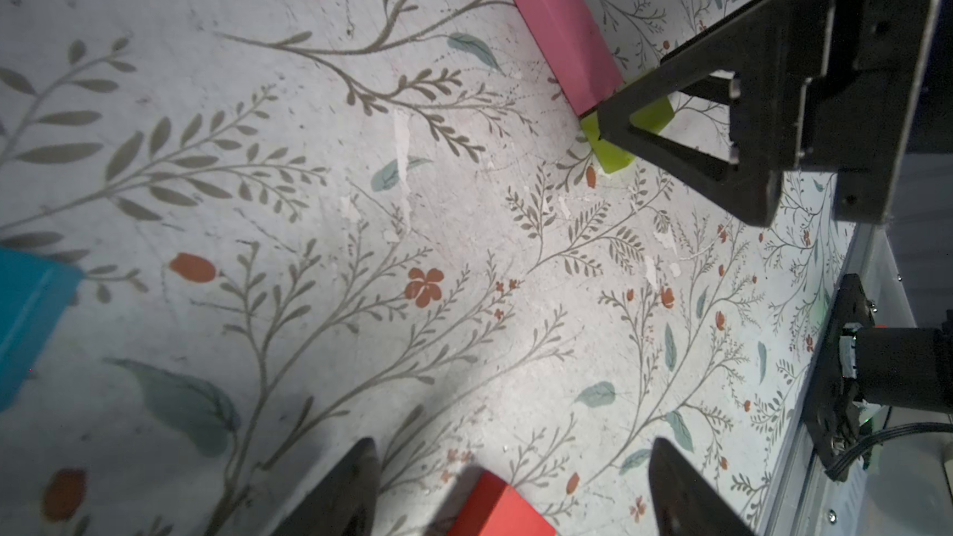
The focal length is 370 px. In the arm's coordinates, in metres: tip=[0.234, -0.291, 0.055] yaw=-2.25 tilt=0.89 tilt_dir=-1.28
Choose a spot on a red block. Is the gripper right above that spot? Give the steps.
Red block: pixel (494, 530)
Where the gripper would land: (446, 428)
Error right in the image ~ 0.011 m
Error up in the image ~ -0.027 m
Image right, in the arm's axes = (cos(yaw), sin(yaw)) = (cos(-2.25), sin(-2.25)) = (-0.628, -0.778)
Image up, in the arm's axes = (-sin(yaw), cos(yaw)) = (0.778, -0.628)
Move = error right * image right + error up * image up = 0.011 * (-0.628, -0.778) + (-0.027) * (0.778, -0.628) = (-0.028, 0.008) m
New position = tip + move = (0.234, -0.291) + (-0.028, 0.008) = (0.206, -0.283) m
Distance to move = sqrt((-0.028)**2 + 0.008**2) = 0.029 m
Lined up (within 0.02 m)? 0.029 >= 0.02, so no
